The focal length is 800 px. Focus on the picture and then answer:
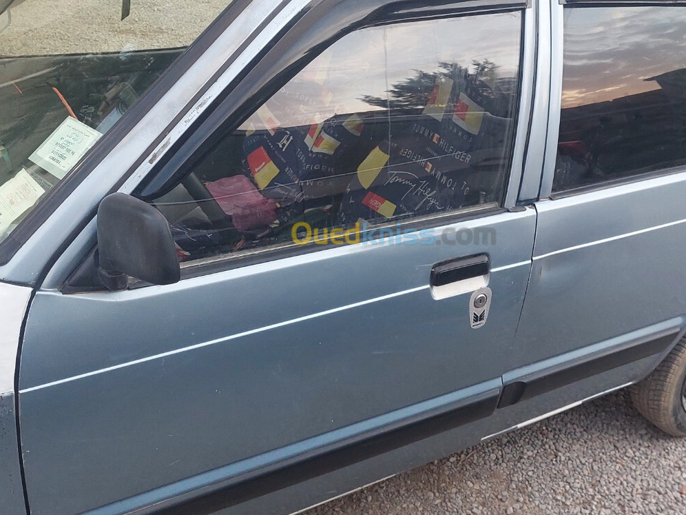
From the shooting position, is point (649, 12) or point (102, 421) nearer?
point (102, 421)

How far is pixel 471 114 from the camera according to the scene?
211cm

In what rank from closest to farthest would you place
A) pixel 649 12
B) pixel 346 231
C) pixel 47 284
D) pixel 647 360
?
pixel 47 284
pixel 346 231
pixel 649 12
pixel 647 360

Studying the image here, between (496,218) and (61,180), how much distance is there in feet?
3.62

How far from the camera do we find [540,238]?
2220 mm

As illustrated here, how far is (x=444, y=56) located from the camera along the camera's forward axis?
204 cm

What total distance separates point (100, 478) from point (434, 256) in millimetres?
957

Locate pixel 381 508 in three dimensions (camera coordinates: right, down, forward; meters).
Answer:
(0.13, 0.86, 2.76)

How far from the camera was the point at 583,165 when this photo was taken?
2298 millimetres

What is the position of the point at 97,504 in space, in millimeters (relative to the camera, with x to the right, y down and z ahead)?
(-556, 560, 1869)

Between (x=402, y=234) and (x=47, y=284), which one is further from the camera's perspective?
(x=402, y=234)

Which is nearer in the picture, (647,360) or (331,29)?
(331,29)

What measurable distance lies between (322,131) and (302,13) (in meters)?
0.29

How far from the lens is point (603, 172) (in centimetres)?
234

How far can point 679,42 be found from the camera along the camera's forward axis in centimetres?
244

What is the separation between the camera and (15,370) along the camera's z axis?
1657 millimetres

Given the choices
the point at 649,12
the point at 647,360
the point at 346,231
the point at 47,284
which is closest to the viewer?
the point at 47,284

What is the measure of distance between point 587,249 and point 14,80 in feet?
5.50

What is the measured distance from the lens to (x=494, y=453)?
305cm

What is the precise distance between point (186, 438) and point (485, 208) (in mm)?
975

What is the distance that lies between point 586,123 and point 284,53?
95 centimetres

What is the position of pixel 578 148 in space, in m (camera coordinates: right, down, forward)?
(0.69, -0.32, 2.27)

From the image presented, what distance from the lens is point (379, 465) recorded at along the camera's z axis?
7.66 ft
